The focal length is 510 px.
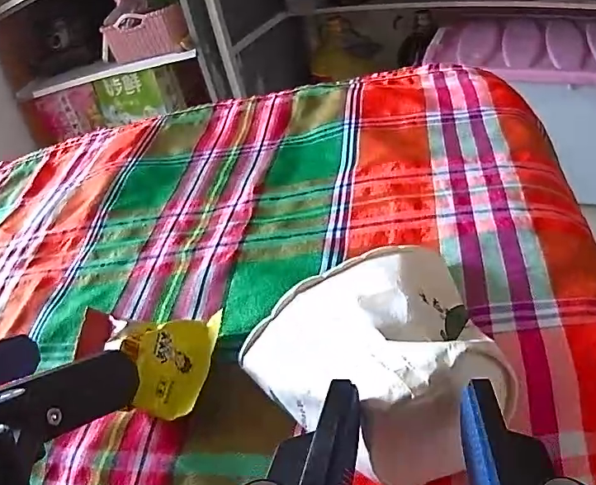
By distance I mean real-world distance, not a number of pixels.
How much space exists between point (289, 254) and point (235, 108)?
0.18m

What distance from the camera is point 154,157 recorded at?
355 millimetres

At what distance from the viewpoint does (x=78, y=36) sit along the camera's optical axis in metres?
1.17

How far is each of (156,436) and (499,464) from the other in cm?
13.7

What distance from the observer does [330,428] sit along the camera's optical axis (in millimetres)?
95

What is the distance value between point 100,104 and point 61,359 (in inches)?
45.72

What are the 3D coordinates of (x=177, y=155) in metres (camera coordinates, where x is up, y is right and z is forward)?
(0.061, -0.087, 0.351)

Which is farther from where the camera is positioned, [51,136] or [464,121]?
[51,136]

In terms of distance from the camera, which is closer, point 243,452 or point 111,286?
point 243,452

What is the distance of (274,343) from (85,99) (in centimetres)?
128.3

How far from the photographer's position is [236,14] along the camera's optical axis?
98.3cm

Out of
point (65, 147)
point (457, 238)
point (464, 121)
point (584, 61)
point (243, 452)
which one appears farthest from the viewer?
point (584, 61)

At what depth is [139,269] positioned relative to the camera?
26.3 cm

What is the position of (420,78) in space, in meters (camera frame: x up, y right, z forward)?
(0.119, 0.084, 0.345)

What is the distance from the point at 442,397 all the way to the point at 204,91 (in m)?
1.25

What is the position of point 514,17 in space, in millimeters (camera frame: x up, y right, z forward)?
(509, 455, 977)

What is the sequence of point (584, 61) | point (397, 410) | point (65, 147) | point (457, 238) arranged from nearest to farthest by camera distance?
point (397, 410), point (457, 238), point (65, 147), point (584, 61)

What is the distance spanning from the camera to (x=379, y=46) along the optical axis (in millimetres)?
1181

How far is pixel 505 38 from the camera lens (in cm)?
90.1

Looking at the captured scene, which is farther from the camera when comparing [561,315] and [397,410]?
[561,315]

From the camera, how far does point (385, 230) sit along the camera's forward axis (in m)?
0.23

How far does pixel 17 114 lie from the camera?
1.27 metres

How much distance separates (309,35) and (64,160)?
0.97m
